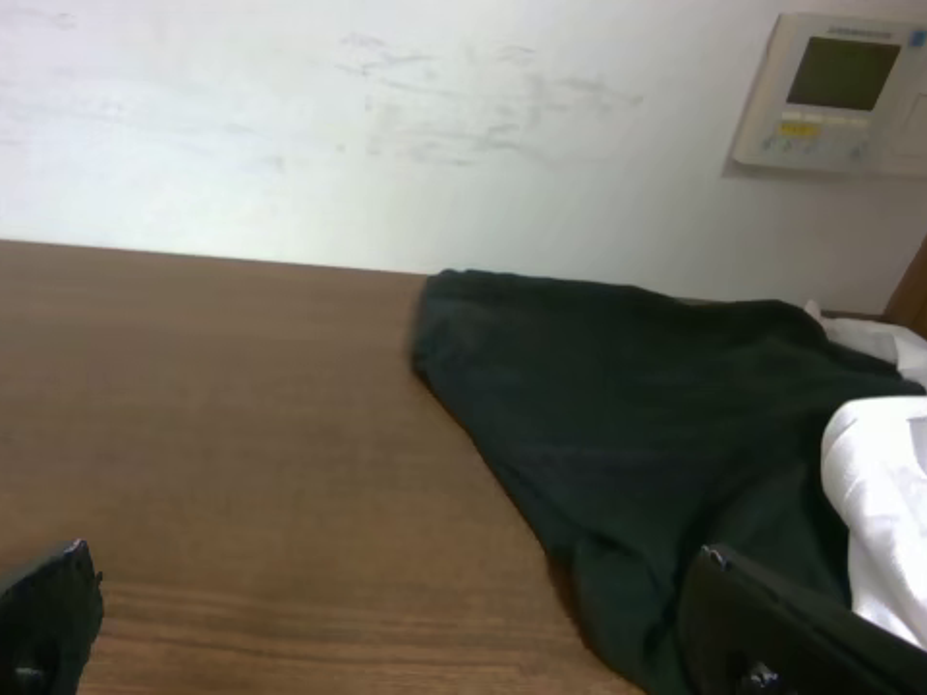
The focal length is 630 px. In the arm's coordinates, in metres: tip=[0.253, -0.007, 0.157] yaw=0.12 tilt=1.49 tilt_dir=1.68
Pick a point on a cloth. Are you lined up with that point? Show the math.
Cloth: at (642, 404)
Going straight down, the gripper lands: below the picture
Error right in the picture: about 0.191 m
Error up in the picture: about 0.299 m
Picture right, in the arm's axes = (cos(yaw), sin(yaw)) = (cos(0.12), sin(0.12)) = (0.993, 0.120)
Picture up, in the arm's axes = (-sin(yaw), cos(yaw)) = (-0.120, 0.993)
Move = error right * picture right + error up * picture up = 0.191 * (0.993, 0.120) + 0.299 * (-0.120, 0.993) = (0.154, 0.320) m
New position = tip + move = (0.253, -0.007) + (0.154, 0.320) = (0.407, 0.313) m
Length of the move = sqrt(0.154^2 + 0.320^2) = 0.355 m
Lined up (within 0.02 m)? 0.355 >= 0.02, so no
